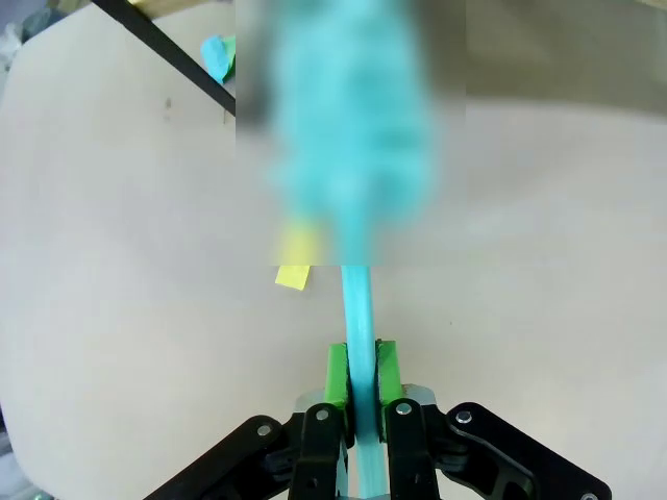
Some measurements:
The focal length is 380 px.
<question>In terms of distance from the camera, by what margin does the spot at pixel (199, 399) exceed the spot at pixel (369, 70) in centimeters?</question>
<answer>15.1 centimetres.</answer>
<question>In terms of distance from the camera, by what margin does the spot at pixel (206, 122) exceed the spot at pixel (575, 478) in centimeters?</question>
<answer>20.1 centimetres.</answer>
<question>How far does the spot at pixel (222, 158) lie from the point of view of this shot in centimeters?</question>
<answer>26.7 centimetres.</answer>
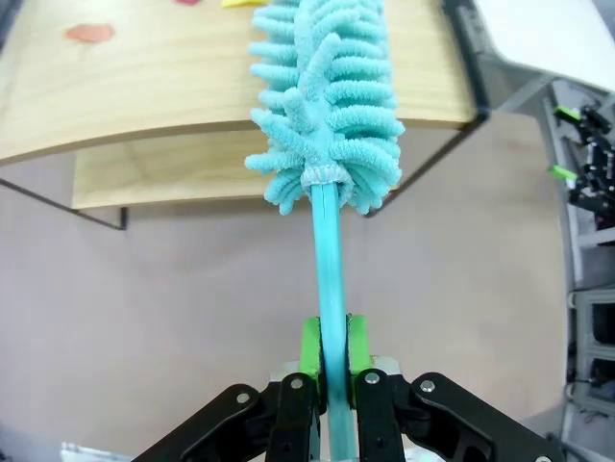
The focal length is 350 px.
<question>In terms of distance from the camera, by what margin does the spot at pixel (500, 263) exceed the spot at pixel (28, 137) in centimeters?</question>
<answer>36.9 centimetres.</answer>
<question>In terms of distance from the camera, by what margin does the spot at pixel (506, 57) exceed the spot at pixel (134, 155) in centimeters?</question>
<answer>27.2 centimetres.</answer>
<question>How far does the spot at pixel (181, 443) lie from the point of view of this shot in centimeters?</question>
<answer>8.2 centimetres.</answer>
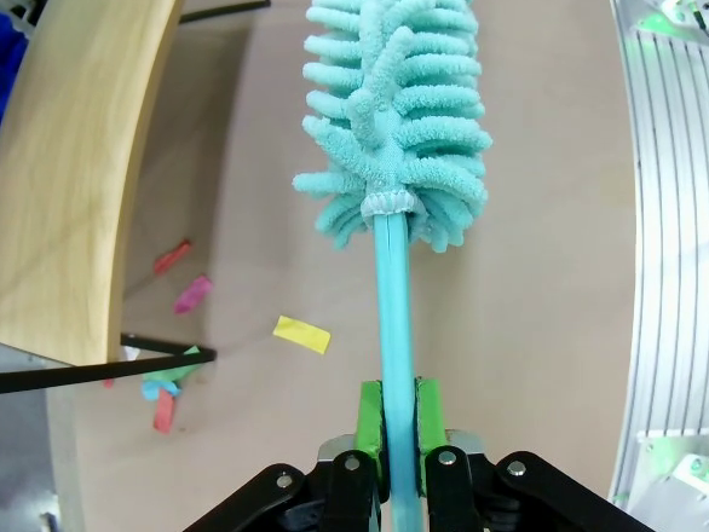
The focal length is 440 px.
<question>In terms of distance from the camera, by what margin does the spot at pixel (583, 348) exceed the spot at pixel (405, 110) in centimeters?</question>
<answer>22.4 centimetres.</answer>
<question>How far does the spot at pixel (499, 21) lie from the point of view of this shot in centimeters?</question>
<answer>39.9 centimetres.</answer>
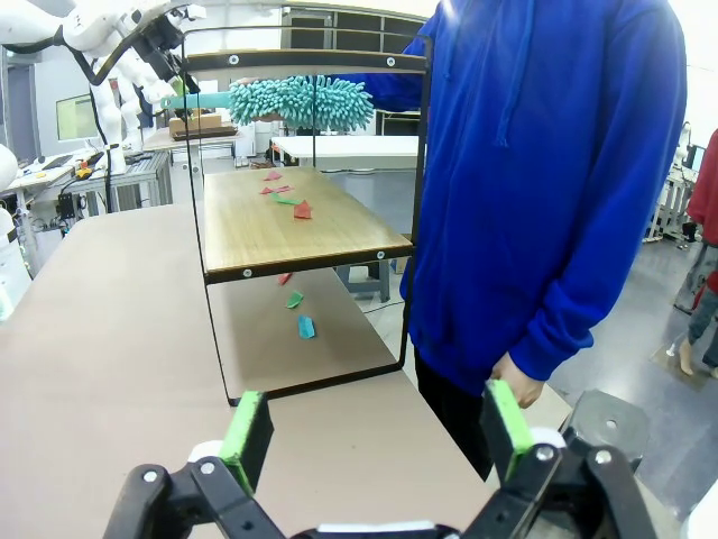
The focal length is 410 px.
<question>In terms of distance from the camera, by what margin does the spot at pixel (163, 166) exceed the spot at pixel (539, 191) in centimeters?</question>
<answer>195.9 centimetres.</answer>
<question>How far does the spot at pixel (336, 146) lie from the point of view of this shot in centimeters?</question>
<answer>199.8 centimetres.</answer>
